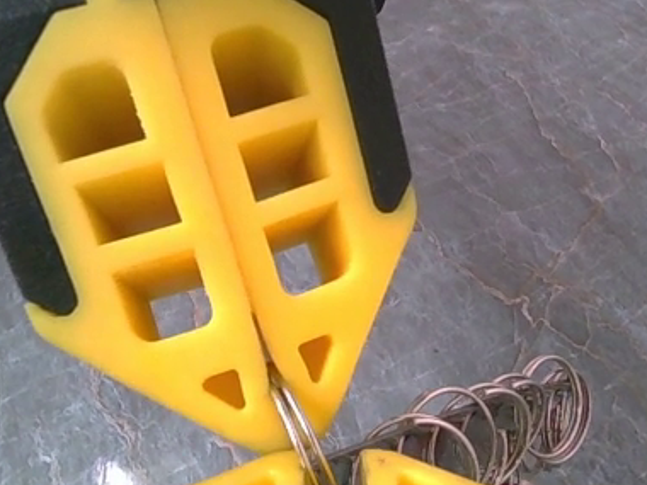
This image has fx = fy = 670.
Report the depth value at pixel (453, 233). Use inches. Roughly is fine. Depth: 11 inches.
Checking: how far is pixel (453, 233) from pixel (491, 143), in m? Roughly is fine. Around 0.06 metres.
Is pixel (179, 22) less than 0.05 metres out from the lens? No.
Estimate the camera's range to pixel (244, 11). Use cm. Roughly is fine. Estimated at 8 centimetres.
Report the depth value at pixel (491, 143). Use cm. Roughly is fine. Maybe 32 centimetres.
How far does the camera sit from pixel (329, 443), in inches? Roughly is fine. 9 inches, roughly.
